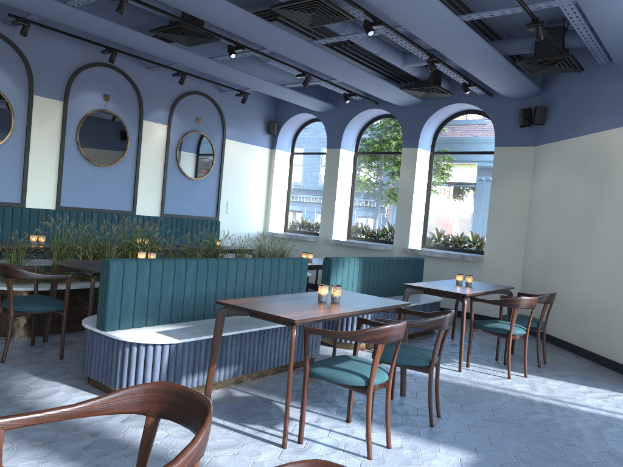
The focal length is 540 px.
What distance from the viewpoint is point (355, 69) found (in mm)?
7408

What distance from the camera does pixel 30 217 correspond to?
24.1 feet

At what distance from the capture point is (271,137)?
11.0 meters

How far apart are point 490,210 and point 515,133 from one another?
3.92 ft

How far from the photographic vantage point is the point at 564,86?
7.25 metres

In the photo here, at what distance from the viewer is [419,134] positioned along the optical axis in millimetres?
9026

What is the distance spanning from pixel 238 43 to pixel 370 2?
7.52ft

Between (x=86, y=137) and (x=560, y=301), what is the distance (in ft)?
22.8

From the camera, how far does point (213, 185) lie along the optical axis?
32.6 ft

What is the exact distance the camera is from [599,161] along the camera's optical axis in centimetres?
639

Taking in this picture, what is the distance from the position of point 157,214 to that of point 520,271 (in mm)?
5826

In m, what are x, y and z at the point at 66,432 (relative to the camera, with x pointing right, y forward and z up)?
(-1.42, 3.12, -1.15)

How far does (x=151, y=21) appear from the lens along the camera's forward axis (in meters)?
7.57

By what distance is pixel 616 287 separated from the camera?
592 cm

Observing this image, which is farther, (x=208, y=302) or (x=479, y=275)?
(x=479, y=275)

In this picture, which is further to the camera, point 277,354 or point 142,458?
point 277,354

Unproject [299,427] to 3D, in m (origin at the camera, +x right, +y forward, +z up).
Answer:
(-0.07, 3.24, -1.17)

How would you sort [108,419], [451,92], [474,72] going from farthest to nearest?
1. [451,92]
2. [474,72]
3. [108,419]

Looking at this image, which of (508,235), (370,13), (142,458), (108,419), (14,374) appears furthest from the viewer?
(508,235)

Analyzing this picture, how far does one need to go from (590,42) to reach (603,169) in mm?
1462

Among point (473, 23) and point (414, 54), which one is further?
point (414, 54)

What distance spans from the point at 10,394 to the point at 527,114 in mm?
7228

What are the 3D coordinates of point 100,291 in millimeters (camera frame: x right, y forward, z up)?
(-1470, 3762, -405)
